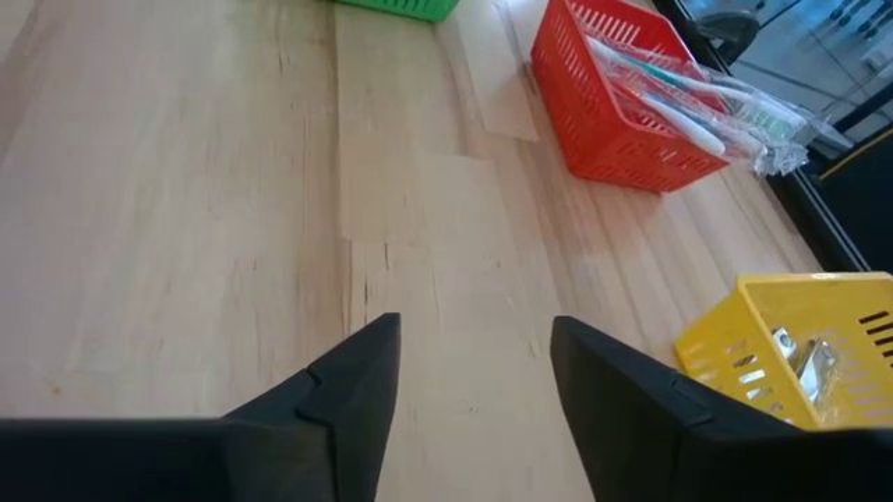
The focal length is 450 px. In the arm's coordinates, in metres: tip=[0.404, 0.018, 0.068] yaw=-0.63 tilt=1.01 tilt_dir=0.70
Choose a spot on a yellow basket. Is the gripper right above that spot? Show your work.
Yellow basket: pixel (832, 307)
Spot straight below the gripper: (395, 417)
Error right in the picture ≈ 0.261 m
Error up in the picture ≈ 0.083 m
Picture right, in the arm's axes = (cos(yaw), sin(yaw)) = (cos(-0.63), sin(-0.63)) = (0.808, -0.589)
Picture up, in the arm's axes = (-sin(yaw), cos(yaw)) = (0.589, 0.808)
Move = error right × picture right + error up × picture up = 0.261 × (0.808, -0.589) + 0.083 × (0.589, 0.808) = (0.260, -0.087) m
Target = tip + move = (0.404, 0.018) + (0.260, -0.087) = (0.664, -0.069) m
Distance to move = √(0.260² + (-0.087)²) = 0.274 m
Lined up (within 0.02 m)? 0.274 ≥ 0.02, so no
